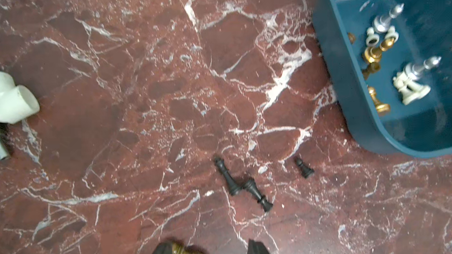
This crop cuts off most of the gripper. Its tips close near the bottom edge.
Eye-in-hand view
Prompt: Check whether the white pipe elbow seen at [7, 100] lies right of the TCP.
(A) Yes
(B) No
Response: (B) No

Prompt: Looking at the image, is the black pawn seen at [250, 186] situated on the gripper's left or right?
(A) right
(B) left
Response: (A) right

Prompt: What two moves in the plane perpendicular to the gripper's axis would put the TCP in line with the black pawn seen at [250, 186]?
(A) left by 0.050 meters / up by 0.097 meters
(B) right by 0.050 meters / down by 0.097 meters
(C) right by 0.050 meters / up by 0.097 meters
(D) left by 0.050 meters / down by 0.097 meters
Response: (B) right by 0.050 meters / down by 0.097 meters

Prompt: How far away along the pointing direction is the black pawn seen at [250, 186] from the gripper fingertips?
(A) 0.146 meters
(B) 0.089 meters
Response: (A) 0.146 meters

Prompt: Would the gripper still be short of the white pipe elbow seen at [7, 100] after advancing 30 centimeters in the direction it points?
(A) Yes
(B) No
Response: (B) No

